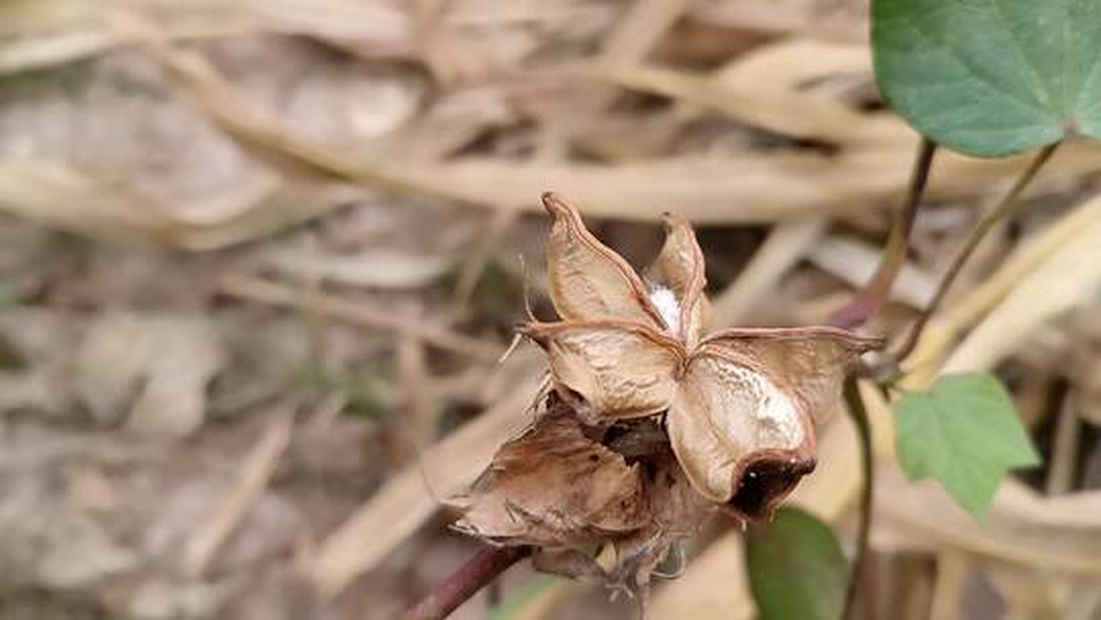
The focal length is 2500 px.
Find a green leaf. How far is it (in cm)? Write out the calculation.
Pixel: (963, 437)
Edge pixels: (902, 398), (1032, 466)
Span in pixels = √((1032 - 902)² + (466 - 398)²) = 147 px
Physical span ≈ 2.3 cm
Depth = focal length · physical span / span in pixels = 2500 · 2.3 / 147 = 39.1 cm
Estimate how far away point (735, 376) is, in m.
0.325
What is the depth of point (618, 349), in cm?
32.3
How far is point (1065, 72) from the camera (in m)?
0.384
